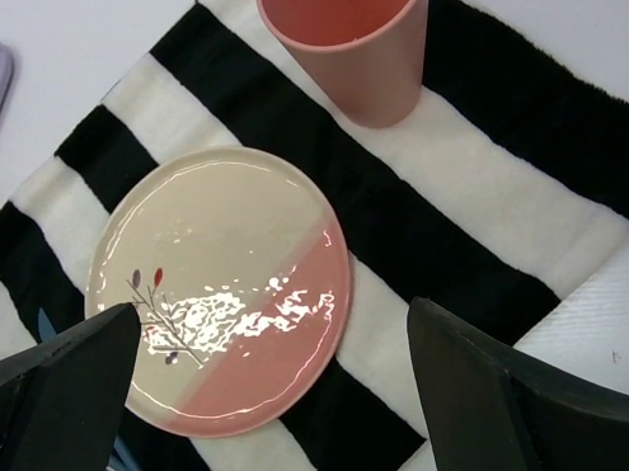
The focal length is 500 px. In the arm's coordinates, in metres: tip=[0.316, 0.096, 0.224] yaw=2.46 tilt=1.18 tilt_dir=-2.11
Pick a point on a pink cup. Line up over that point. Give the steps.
Pink cup: at (344, 3)
Spot straight below the gripper: (380, 355)
Offset right in the image ≈ 0.005 m (measured in the arm's xy plane; from this camera angle, the point appears left of the landing spot)
Offset up in the image ≈ 0.205 m
Image right, in the arm's axes = (cos(yaw), sin(yaw)) = (cos(2.46), sin(2.46)) = (-0.777, 0.630)
Image up, in the arm's axes = (-sin(yaw), cos(yaw)) = (-0.630, -0.777)
Move = offset right × image right + offset up × image up = 0.005 × (-0.777, 0.630) + 0.205 × (-0.630, -0.777) = (-0.133, -0.156) m
Target = tip + move = (0.316, 0.096) + (-0.133, -0.156) = (0.183, -0.060) m
Distance to move = √((-0.133)² + (-0.156)²) = 0.205 m
Lined up already (within 0.02 m)? 0.205 ≥ 0.02, so no
